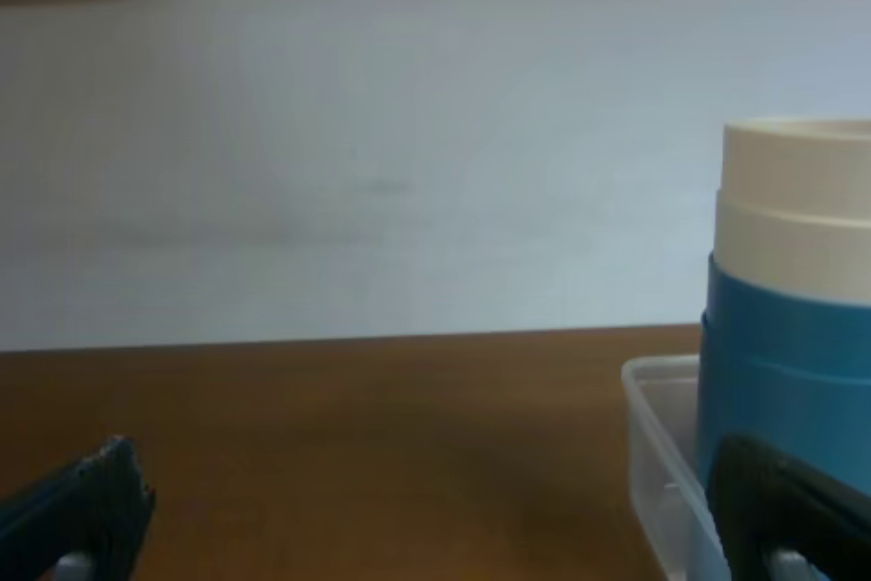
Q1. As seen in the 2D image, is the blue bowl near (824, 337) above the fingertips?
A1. yes

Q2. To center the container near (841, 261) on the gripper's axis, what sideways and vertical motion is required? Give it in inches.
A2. right by 5.9 in; down by 0.9 in

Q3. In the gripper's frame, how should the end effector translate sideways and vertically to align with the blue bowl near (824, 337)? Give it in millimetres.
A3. right by 150 mm; down by 54 mm

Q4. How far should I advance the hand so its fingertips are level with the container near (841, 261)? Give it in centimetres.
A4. 12.1 cm

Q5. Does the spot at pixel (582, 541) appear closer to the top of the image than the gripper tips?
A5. no

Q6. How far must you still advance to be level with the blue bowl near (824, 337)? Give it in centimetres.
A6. 11.6 cm

